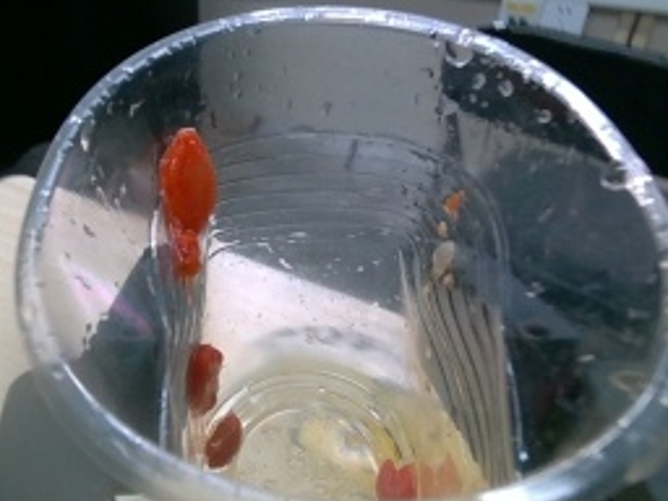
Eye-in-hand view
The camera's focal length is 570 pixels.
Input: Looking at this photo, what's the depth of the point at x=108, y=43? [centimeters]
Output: I'd say 129.1 cm.
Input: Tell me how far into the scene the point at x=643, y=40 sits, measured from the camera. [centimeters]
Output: 127.1 cm or so.
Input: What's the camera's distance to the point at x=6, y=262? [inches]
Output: Roughly 19.4 in.
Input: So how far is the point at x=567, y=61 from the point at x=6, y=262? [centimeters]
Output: It's about 74.9 cm.
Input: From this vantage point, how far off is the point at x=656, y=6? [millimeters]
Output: Looks like 1214 mm.
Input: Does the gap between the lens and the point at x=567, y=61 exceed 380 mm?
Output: yes
